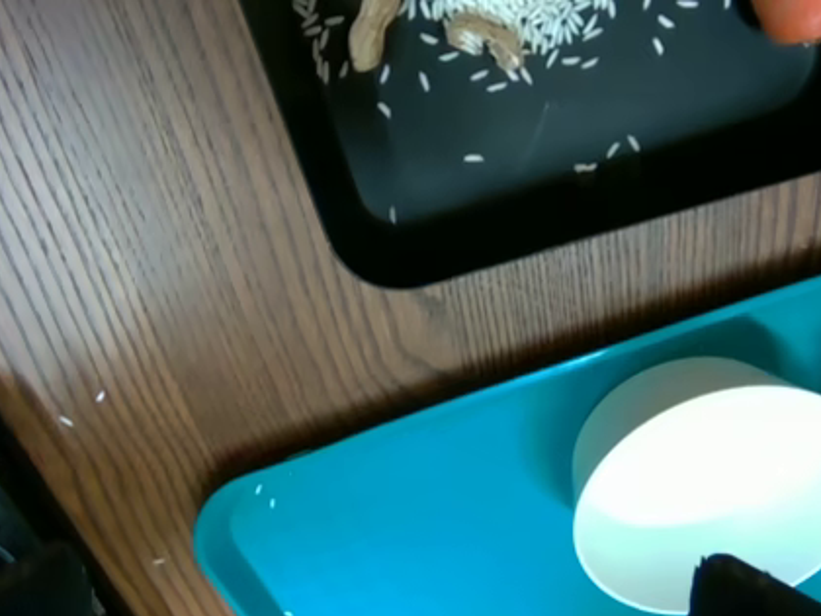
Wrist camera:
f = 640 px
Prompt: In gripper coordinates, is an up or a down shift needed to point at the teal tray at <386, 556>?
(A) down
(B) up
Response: (A)

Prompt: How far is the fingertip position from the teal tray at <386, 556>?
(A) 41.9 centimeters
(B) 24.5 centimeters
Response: (B)

